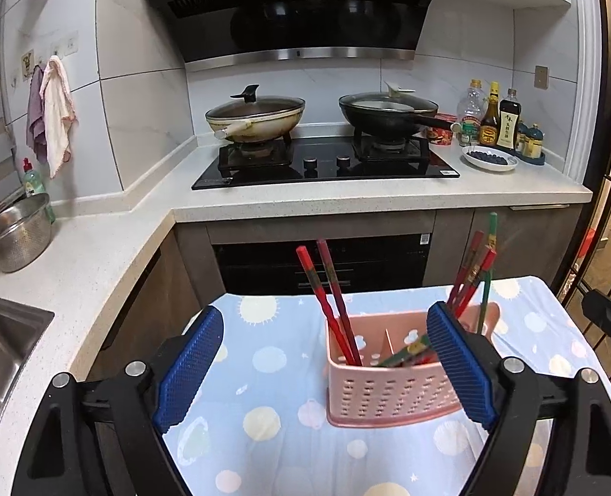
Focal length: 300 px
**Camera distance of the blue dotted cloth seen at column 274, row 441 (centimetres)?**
29.8

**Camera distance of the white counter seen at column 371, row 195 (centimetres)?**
67.4

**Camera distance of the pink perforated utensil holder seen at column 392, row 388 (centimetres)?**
24.9

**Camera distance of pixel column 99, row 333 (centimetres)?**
38.5

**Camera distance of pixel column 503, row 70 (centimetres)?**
92.9

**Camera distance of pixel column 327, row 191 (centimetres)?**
70.4

